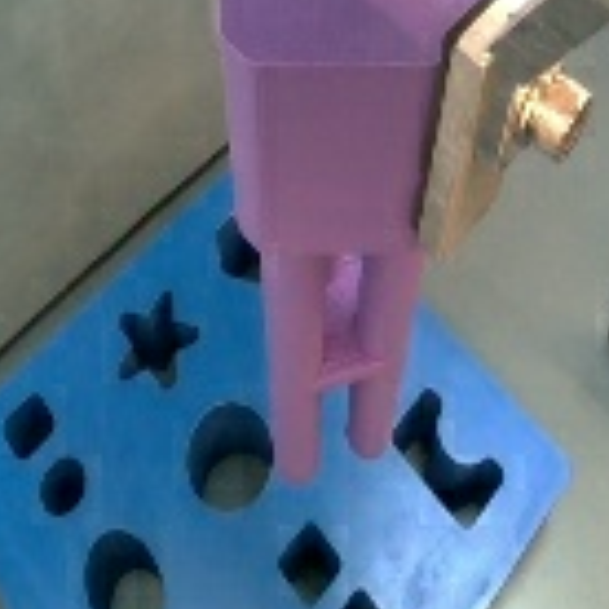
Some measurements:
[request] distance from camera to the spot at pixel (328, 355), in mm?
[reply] 202 mm
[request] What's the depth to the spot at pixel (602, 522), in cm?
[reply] 38.0 cm
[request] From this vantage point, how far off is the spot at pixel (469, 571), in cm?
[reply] 32.3 cm
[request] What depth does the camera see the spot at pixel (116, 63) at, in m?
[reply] 0.447 m
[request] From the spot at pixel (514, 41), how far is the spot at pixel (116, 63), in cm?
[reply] 38.0 cm
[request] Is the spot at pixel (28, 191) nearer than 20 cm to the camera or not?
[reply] No
